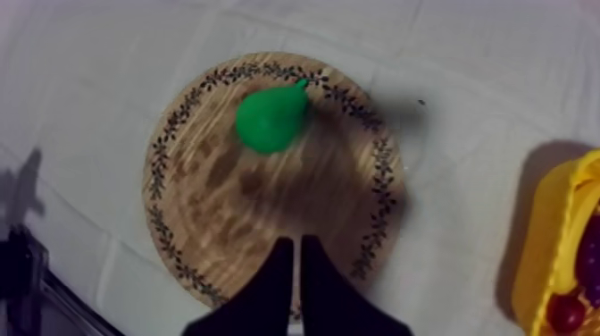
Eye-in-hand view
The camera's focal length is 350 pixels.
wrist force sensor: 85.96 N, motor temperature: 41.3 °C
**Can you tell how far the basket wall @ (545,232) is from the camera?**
10.6 inches.

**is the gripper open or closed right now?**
the gripper looks closed, or very nearly so.

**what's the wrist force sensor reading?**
the wrist force sensor reads 85.96 N.

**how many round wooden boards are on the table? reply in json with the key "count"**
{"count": 1}

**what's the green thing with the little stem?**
a toy pear

